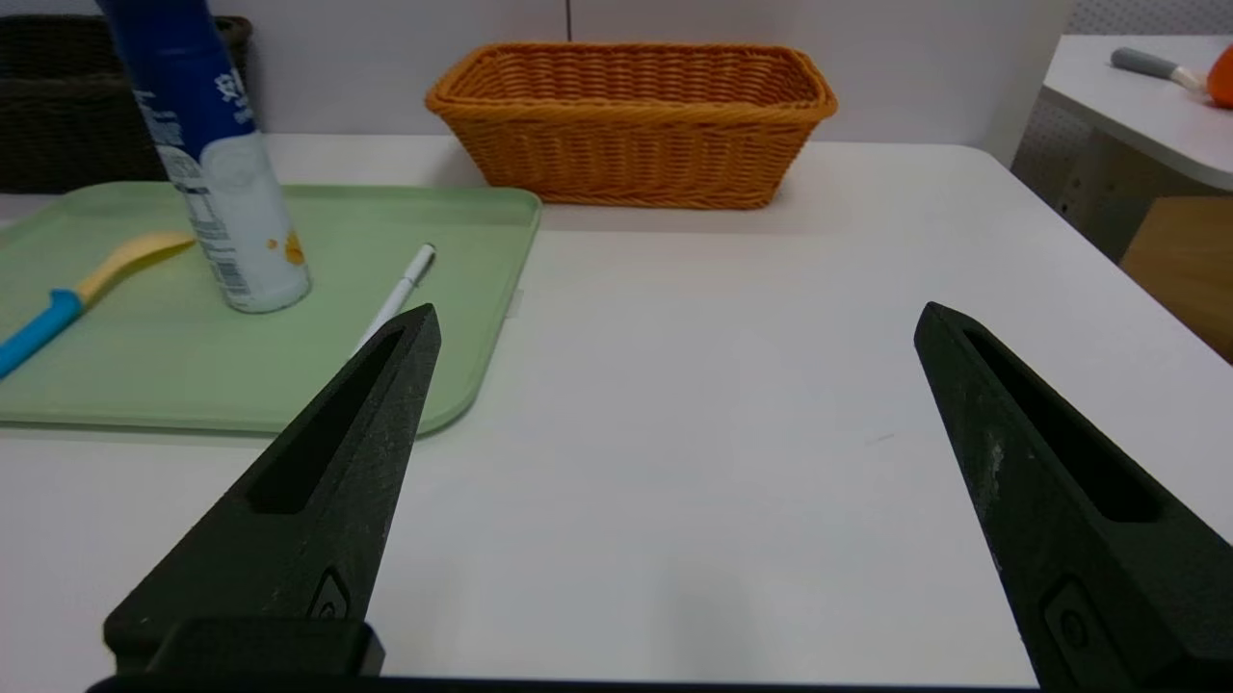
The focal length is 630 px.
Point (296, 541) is 15.6cm above the table.
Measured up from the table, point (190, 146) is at 10.6cm.
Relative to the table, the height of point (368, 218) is 0.0cm.
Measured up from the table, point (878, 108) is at 3.2cm.
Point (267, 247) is 4.3cm above the table.
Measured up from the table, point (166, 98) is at 12.9cm.
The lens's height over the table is 21.5cm.
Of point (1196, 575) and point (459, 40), point (459, 40) is lower.
